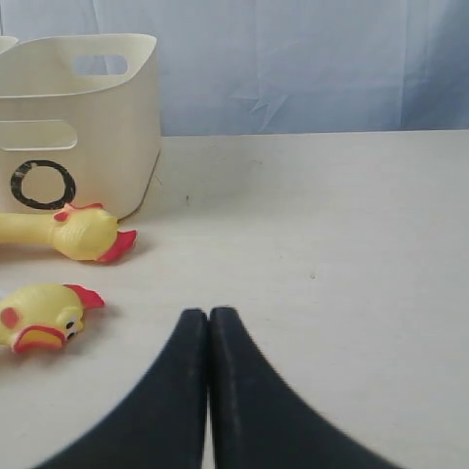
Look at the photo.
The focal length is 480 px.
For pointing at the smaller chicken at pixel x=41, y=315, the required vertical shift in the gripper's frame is down.
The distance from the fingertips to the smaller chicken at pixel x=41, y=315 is 25.3 centimeters.
